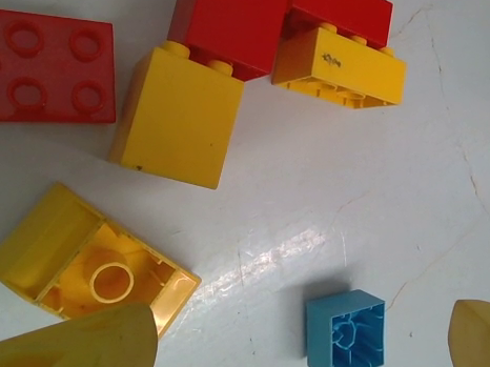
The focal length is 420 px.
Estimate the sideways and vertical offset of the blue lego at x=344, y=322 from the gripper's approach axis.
right by 2.1 centimeters; down by 7.7 centimeters
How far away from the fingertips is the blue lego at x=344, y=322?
~10.9 centimeters
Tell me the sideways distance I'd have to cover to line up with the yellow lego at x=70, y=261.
left by 7.0 centimeters
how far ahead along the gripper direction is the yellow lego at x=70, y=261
~3.1 centimeters
